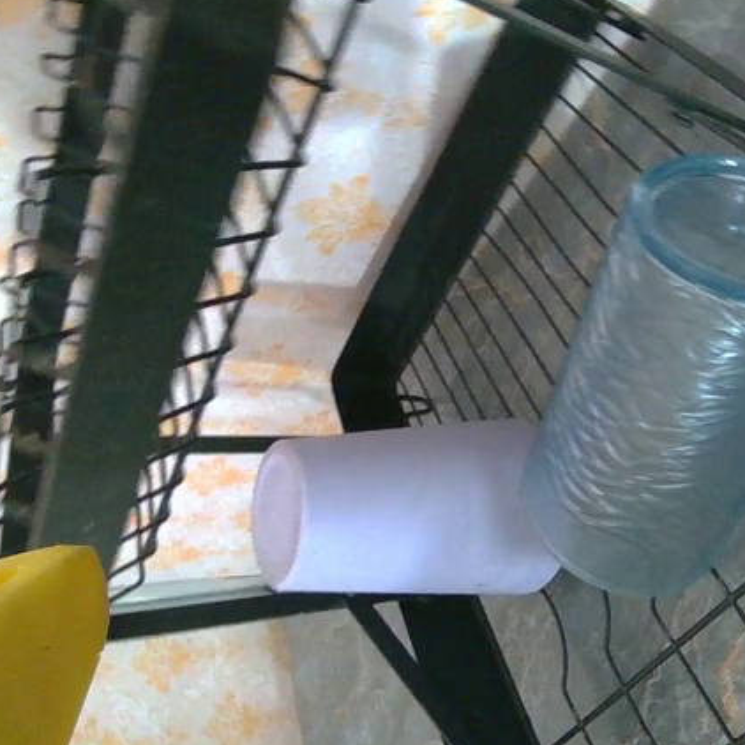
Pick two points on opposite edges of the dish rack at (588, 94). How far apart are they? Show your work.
Physical size ≈ 31.0 cm
Opposite edges: (402, 679), (612, 1)
Apparent size = √((612 - 402)² + (679 - 1)²) = 710 px
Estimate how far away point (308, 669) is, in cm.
60.4
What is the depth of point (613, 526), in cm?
23.1
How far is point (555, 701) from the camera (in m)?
0.355
